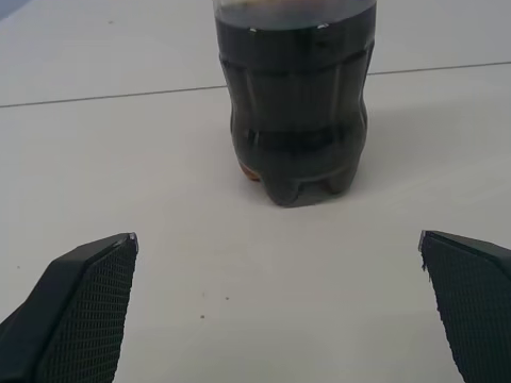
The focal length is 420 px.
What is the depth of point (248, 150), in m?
0.18
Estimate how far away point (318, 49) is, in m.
0.15
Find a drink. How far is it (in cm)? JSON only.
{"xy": [295, 48], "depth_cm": 14.8}
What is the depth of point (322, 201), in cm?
20.1
